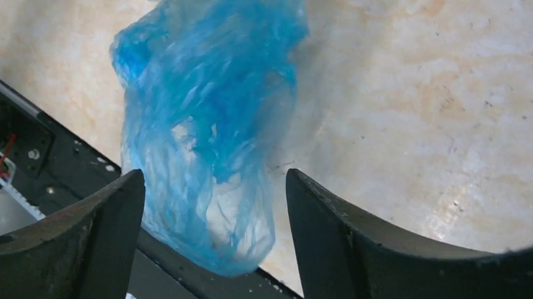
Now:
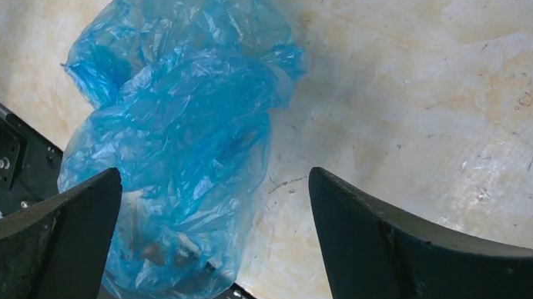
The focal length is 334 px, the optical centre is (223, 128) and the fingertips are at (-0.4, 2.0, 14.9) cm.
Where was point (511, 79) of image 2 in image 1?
[437, 90]
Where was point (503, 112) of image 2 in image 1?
[432, 113]
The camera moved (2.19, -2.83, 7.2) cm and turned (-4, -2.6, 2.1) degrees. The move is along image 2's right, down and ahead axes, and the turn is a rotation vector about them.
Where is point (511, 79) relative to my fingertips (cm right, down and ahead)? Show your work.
Same point in image 1: (437, 90)
Lens distortion: small
With the camera's turn undone = (437, 90) rotated by (4, 2.6, -2.1) degrees = (460, 56)
Disparity in x = 460 - 511 = -51 px
Pixels from centre = 460 - 223 = 237 px
Depth = (focal length × move right - pixels from centre × move ahead) / disparity = (334 × 2.19 - 237 × 7.2) / (-51) = (731.46 - 1706.4) / (-51) = -974.94 / (-51) = 19.1 cm
Right of the camera ≈ 16.7 cm
Down from the camera ≈ -2.9 cm
Offset = (right, down, depth) - fingertips = (16.7, -2.9, 19.1) - (-0.4, 2.0, 14.9) = (17.1, -4.9, 4.2) cm
Between the fingers? no
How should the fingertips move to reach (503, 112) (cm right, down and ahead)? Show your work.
Same point in image 1: (432, 113)
Lens distortion: small
With the camera's turn undone = (432, 113) rotated by (4, 2.6, -2.1) degrees = (454, 80)
Disparity in x = 454 - 503 = -49 px
Pixels from centre = 454 - 223 = 231 px
Depth = (focal length × move right - pixels from centre × move ahead) / disparity = (334 × 2.19 - 231 × 7.2) / (-49) = (731.46 - 1663.2) / (-49) = -931.74 / (-49) = 19.0 cm
Right of the camera ≈ 16.2 cm
Down from the camera ≈ -0.9 cm
Offset = (right, down, depth) - fingertips = (16.2, -0.9, 19.0) - (-0.4, 2.0, 14.9) = (16.6, -2.9, 4.1) cm
Between the fingers? no
